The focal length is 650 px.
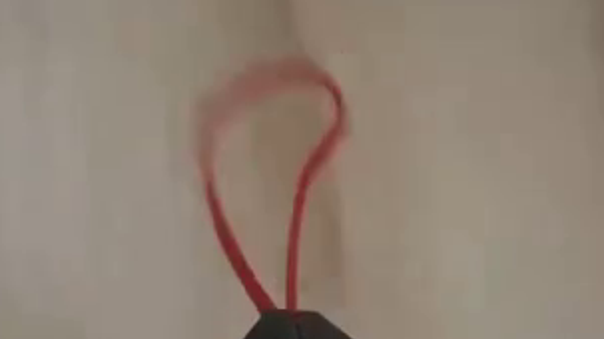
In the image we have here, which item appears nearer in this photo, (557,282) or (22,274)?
(22,274)

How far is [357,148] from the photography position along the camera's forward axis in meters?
0.195

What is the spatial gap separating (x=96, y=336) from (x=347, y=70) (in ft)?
0.352

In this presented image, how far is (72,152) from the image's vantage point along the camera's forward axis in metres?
0.164

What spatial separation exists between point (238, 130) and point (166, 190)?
0.027 meters

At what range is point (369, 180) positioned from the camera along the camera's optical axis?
0.632 feet

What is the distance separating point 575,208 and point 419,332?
2.81 inches

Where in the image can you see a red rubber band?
[276,192]

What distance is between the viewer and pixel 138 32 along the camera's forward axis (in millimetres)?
181

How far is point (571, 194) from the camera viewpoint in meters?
0.217

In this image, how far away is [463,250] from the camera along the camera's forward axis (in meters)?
0.196

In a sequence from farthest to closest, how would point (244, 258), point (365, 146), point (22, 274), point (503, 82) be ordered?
point (503, 82) → point (365, 146) → point (244, 258) → point (22, 274)

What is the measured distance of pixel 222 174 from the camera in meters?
0.177

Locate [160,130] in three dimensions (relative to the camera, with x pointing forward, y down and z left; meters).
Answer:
(0.174, -0.010, 0.039)

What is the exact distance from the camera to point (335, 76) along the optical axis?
0.199m

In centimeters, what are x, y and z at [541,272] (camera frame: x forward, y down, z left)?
(20.4, 3.2, -7.3)

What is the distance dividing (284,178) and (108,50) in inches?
2.35

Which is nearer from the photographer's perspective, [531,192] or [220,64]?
[220,64]
